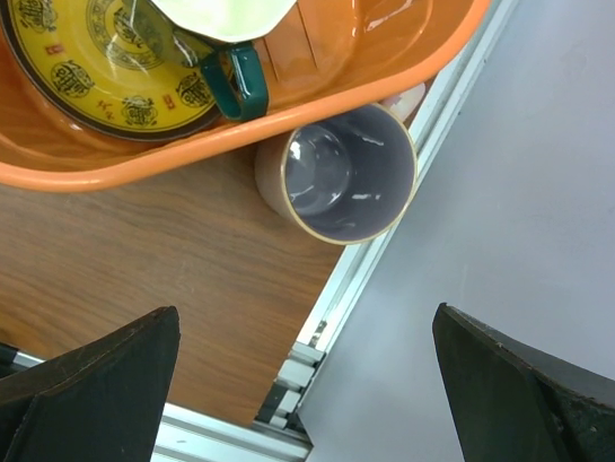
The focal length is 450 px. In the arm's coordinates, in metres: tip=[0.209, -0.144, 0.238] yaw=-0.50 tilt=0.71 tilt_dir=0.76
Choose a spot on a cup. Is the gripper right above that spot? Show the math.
Cup: at (336, 175)
Where the gripper would land: (237, 227)
Offset right in the picture: about 0.082 m
Offset up in the picture: about 0.041 m
Picture right, in the arm's axes = (cos(yaw), sin(yaw)) = (cos(-0.50), sin(-0.50)) = (0.878, -0.479)
Picture up, in the arm's axes = (-sin(yaw), cos(yaw)) = (0.479, 0.878)
Move = offset right * picture right + offset up * picture up = 0.082 * (0.878, -0.479) + 0.041 * (0.479, 0.878) = (0.092, -0.003) m
New position = tip + move = (0.209, -0.144) + (0.092, -0.003) = (0.301, -0.147) m
Distance to move = sqrt(0.092^2 + (-0.003)^2) = 0.092 m
Lined up (within 0.02 m)? 0.092 >= 0.02, so no
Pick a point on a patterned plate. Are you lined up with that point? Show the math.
Patterned plate: at (72, 40)
Where the gripper would land: (237, 227)
Offset right in the picture: about -0.103 m
Offset up in the picture: about 0.126 m
Picture right, in the arm's axes = (cos(yaw), sin(yaw)) = (cos(-0.50), sin(-0.50)) = (0.878, -0.479)
Picture up, in the arm's axes = (-sin(yaw), cos(yaw)) = (0.479, 0.878)
Move = offset right * picture right + offset up * picture up = -0.103 * (0.878, -0.479) + 0.126 * (0.479, 0.878) = (-0.030, 0.160) m
New position = tip + move = (0.209, -0.144) + (-0.030, 0.160) = (0.179, 0.016) m
Distance to move = sqrt((-0.030)^2 + 0.160^2) = 0.163 m
Lined up (within 0.02 m)? 0.163 >= 0.02, so no
